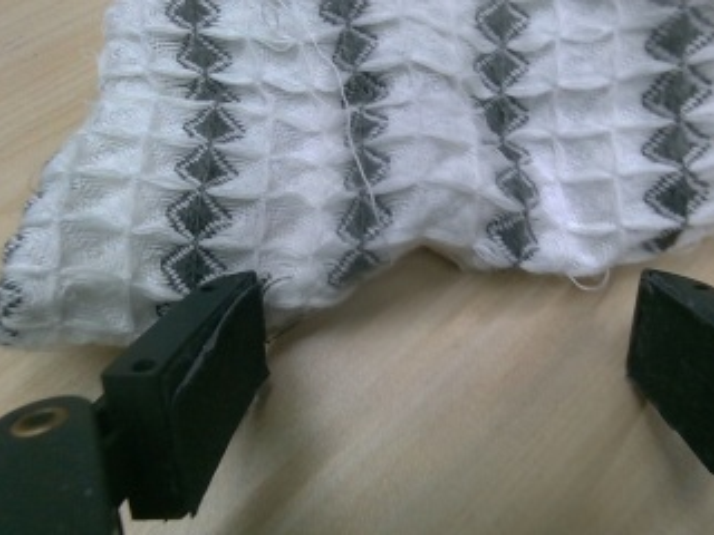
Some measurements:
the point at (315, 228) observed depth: 4.0 in
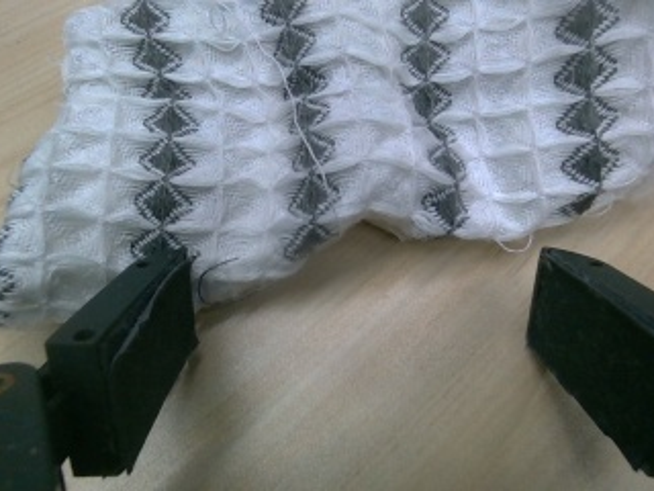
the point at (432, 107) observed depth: 4.5 in
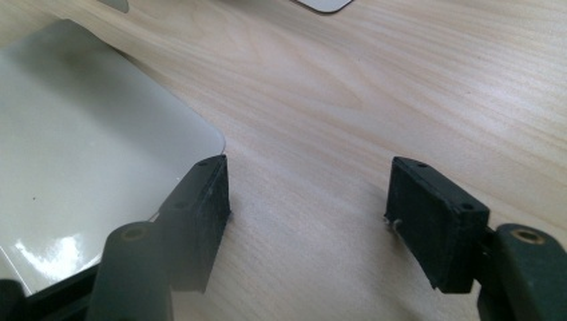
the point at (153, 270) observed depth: 2.0 in
